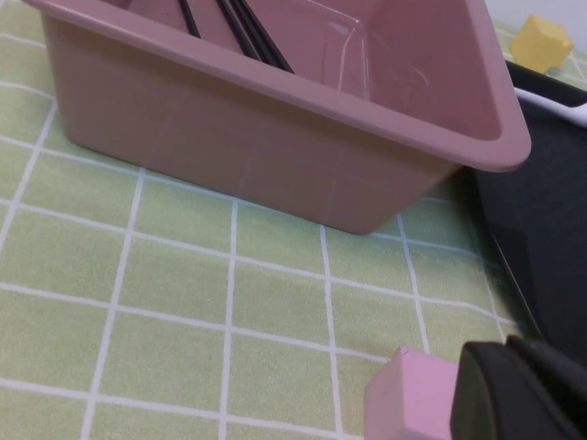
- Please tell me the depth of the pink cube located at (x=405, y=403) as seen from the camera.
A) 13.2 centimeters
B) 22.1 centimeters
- B
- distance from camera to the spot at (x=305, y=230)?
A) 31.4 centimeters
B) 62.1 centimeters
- A
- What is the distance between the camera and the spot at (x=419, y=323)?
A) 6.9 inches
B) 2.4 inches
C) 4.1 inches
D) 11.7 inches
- D
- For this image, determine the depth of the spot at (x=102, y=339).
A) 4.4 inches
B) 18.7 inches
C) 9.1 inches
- C
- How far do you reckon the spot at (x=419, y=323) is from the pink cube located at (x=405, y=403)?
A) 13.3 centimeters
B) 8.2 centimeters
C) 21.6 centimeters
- B
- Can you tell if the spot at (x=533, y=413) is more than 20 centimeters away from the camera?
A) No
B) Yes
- A
